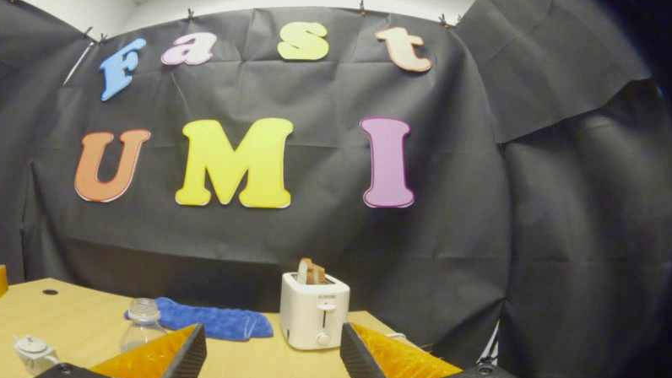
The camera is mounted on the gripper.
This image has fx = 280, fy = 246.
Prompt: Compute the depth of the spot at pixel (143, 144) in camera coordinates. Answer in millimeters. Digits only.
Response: 710

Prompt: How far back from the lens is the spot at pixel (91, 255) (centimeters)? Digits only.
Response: 57.1

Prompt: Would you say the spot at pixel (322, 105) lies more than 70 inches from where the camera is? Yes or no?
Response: no

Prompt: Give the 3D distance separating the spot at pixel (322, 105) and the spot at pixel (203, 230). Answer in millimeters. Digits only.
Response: 567

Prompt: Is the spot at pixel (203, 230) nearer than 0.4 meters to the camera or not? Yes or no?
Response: no

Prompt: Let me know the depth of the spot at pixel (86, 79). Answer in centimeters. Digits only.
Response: 76.5

